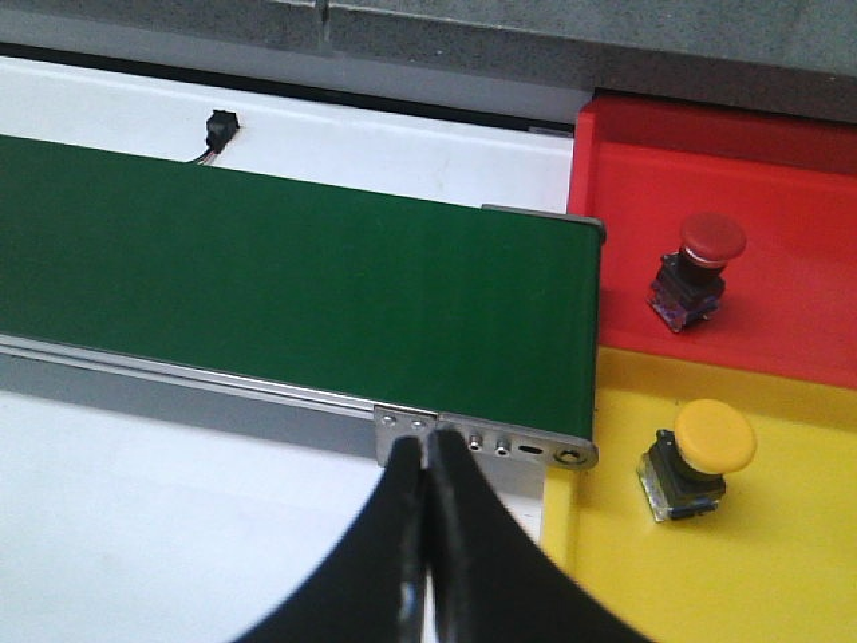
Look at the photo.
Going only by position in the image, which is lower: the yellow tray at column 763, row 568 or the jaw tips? The yellow tray at column 763, row 568 is lower in the image.
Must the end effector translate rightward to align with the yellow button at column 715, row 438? Yes
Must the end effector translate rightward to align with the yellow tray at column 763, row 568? Yes
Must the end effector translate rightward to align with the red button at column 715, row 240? Yes
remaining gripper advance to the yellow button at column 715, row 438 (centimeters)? 17.7 centimeters along the approach axis.
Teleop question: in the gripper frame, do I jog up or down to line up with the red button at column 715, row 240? Move down.
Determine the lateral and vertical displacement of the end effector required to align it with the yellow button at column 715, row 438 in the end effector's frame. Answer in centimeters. It's 13.4 centimeters right and 9.9 centimeters down.
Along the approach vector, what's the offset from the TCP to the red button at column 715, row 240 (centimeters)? The red button at column 715, row 240: 28.4 centimeters.
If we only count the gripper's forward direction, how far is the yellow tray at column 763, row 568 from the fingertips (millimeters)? Around 184 millimeters to go.
